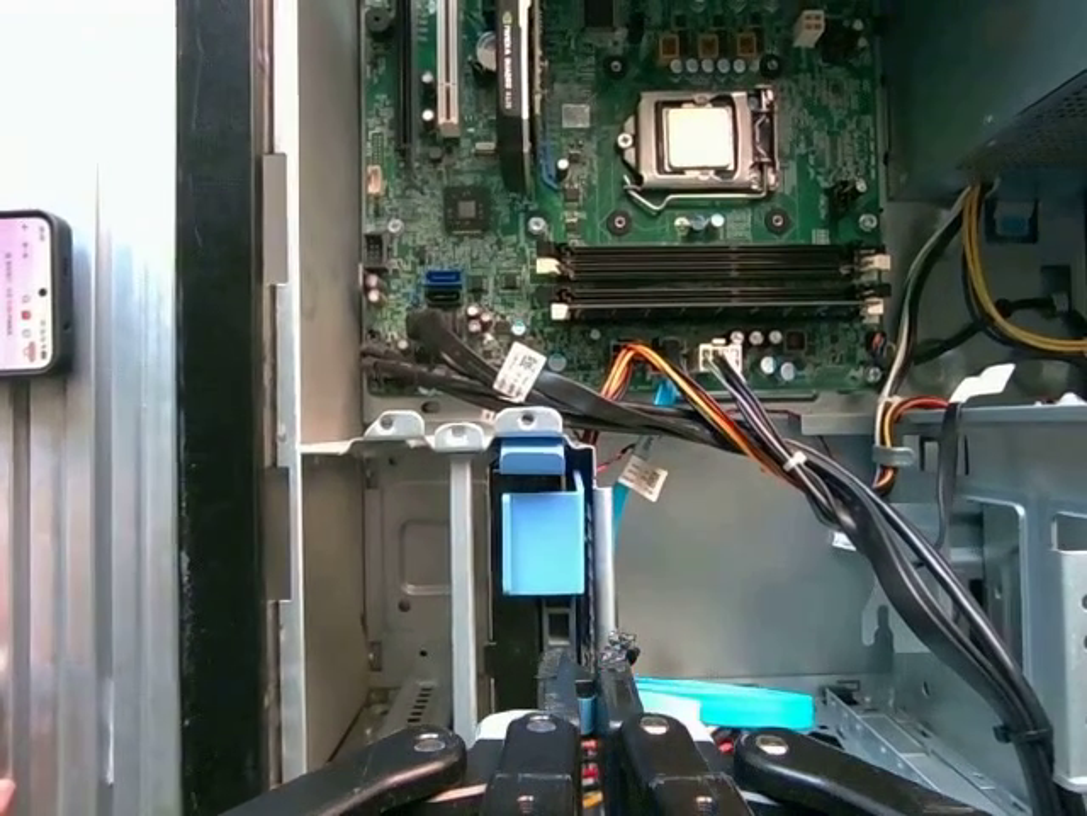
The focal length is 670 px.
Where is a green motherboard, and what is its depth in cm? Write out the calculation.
Location: (598, 174)
Edge pixels: (366, 198), (878, 198)
Apparent span = 878 − 366 = 512 px
True span ≈ 24.2 cm
Distance from the camera = focal length × true span ÷ apparent span = 670 × 24.2 ÷ 512 = 31.7 cm
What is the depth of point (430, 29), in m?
0.31
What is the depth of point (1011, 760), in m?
0.24
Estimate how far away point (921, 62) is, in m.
0.30
